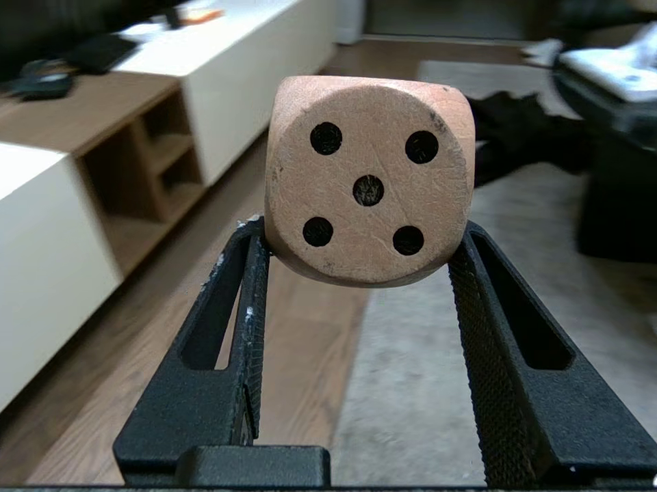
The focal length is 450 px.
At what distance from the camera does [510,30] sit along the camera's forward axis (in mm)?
2491

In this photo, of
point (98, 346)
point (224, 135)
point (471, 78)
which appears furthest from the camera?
point (471, 78)

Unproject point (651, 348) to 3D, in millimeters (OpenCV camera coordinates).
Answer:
(642, 205, 890)

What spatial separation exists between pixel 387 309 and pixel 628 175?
1.918 feet

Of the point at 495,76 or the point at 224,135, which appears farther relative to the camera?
the point at 495,76

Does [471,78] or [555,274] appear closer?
[555,274]

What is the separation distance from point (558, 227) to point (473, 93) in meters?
0.915

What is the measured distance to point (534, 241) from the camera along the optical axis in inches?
45.33

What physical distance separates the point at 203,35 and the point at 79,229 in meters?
0.707

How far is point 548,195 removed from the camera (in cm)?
130.3

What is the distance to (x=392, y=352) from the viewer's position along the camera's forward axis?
2.964ft

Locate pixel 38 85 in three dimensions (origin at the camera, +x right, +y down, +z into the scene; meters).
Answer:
(-0.586, -0.326, 0.886)

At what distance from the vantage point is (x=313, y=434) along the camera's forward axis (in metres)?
0.776

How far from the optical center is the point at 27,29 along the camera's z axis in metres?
0.992

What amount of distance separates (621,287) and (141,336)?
42.32 inches

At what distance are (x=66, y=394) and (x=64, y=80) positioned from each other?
0.634m

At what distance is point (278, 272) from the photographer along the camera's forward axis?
1076 mm

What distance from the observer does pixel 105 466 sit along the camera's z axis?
0.733 meters

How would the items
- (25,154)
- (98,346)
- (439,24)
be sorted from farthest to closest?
(439,24), (98,346), (25,154)

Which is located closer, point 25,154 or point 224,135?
point 25,154

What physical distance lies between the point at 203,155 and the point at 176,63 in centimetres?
22.2

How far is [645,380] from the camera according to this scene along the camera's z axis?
2.739 feet

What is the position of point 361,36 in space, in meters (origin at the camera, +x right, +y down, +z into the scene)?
(0.177, -1.136, 2.423)
